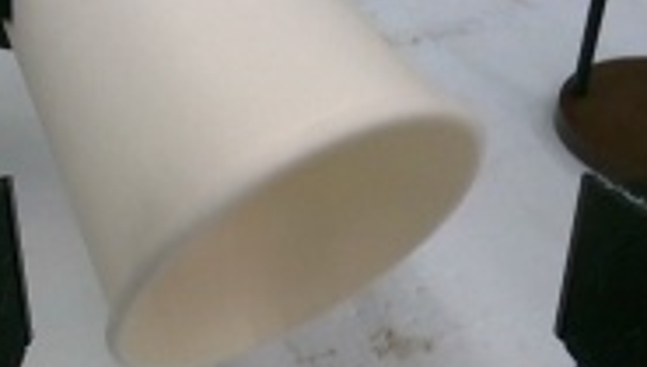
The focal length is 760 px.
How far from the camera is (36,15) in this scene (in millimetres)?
134

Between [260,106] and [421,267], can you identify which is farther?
[421,267]

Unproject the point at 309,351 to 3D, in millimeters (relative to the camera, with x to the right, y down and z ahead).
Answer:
(-5, 58, 261)

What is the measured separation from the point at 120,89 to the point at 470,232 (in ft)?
0.715

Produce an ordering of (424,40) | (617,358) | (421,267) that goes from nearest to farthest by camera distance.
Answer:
(617,358) < (421,267) < (424,40)

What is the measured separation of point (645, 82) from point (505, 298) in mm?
164

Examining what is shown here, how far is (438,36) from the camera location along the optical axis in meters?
0.449

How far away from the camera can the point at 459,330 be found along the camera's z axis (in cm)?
27.2

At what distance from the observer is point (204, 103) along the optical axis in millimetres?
112

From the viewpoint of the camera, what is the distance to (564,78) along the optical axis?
415 mm

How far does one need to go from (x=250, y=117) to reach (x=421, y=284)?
0.192m

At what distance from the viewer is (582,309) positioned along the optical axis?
109mm

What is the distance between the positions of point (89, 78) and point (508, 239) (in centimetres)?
22.2

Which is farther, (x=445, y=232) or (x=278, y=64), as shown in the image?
(x=445, y=232)

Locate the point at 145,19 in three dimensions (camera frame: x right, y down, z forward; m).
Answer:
(-0.028, -0.026, 0.121)

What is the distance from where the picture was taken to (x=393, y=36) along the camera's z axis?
449 mm

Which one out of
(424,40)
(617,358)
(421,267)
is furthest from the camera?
(424,40)

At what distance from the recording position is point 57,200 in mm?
324

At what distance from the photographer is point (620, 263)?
10.0 centimetres

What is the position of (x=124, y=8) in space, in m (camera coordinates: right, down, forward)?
(-0.032, -0.028, 0.124)

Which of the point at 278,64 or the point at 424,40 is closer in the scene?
the point at 278,64

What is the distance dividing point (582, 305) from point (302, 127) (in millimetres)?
46

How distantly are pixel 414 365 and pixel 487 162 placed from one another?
0.125m
